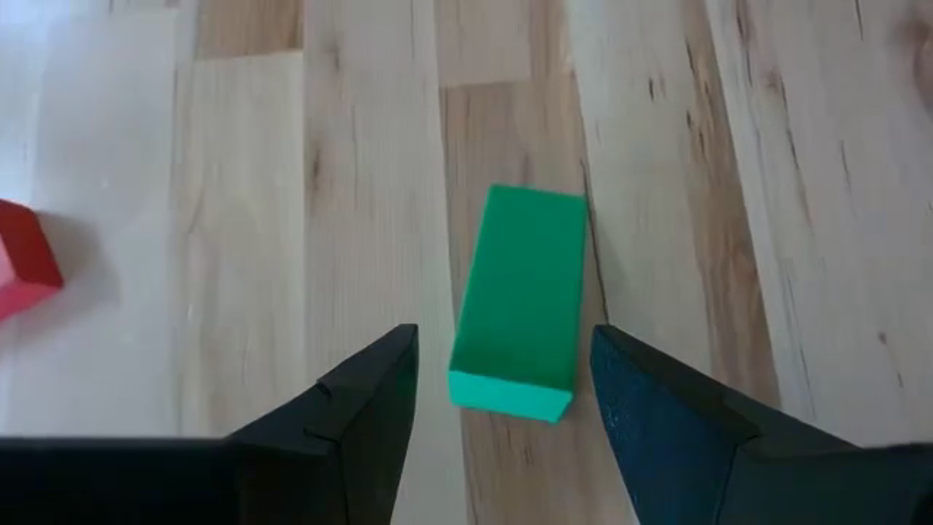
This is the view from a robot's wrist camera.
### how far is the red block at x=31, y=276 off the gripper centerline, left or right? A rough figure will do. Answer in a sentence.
The horizontal offset in the image from the tool tip to the red block at x=31, y=276 is 14 cm to the left.

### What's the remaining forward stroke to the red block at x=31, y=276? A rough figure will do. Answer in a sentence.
The forward distance from the fingertips along the approach axis to the red block at x=31, y=276 is 3 cm.

